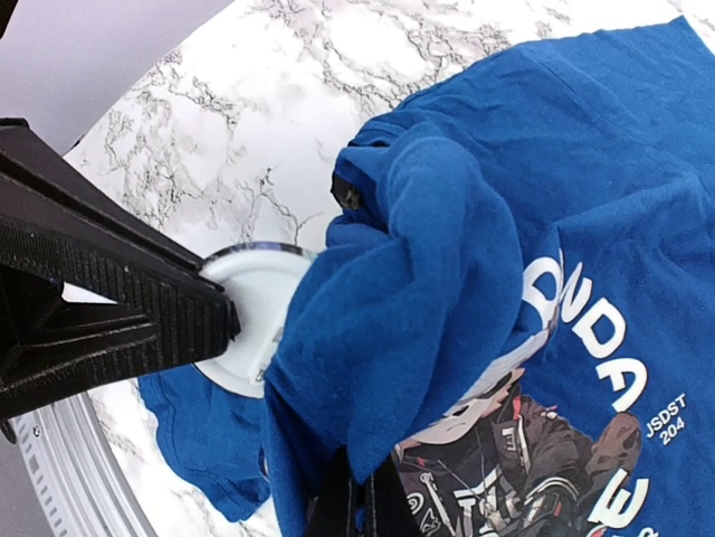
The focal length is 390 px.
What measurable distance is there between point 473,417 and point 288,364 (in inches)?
5.04

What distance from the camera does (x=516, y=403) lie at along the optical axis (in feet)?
0.551

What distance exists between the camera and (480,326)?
8.0 cm

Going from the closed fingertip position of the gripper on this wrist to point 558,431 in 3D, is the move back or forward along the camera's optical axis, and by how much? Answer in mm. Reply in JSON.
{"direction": "forward", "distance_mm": 66}

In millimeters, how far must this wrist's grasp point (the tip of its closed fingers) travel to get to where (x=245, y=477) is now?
125

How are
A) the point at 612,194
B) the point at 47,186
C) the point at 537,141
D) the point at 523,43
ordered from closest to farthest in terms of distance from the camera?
the point at 47,186, the point at 612,194, the point at 537,141, the point at 523,43

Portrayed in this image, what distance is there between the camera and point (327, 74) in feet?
0.899

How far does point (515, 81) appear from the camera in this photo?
0.720 feet

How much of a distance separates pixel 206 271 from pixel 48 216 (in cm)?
3.5

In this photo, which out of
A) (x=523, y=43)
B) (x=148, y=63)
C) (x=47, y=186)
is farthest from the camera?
(x=148, y=63)

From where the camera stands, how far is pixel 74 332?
0.081 meters

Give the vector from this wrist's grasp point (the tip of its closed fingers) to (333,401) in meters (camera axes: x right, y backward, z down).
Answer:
(-0.004, 0.016, -0.024)

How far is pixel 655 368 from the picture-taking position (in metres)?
0.154

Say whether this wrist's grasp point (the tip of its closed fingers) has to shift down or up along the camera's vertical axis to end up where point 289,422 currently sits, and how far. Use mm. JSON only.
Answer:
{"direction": "up", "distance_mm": 17}

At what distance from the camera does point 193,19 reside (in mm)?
382

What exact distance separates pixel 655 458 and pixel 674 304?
0.083 m

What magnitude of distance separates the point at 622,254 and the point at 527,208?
0.198 ft

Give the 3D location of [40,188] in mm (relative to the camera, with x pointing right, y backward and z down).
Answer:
(-68, -66, -17)

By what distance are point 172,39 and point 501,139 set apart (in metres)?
0.408

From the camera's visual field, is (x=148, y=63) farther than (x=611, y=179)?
Yes

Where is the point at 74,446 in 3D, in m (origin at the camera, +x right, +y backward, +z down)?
(-0.223, -0.234, 0.147)

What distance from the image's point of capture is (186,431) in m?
0.201

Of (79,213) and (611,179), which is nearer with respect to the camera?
(79,213)

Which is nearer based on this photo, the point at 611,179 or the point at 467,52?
the point at 611,179

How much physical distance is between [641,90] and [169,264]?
301 millimetres

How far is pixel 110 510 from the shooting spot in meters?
0.211

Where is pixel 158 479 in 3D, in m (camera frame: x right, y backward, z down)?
(-0.128, -0.210, 0.143)
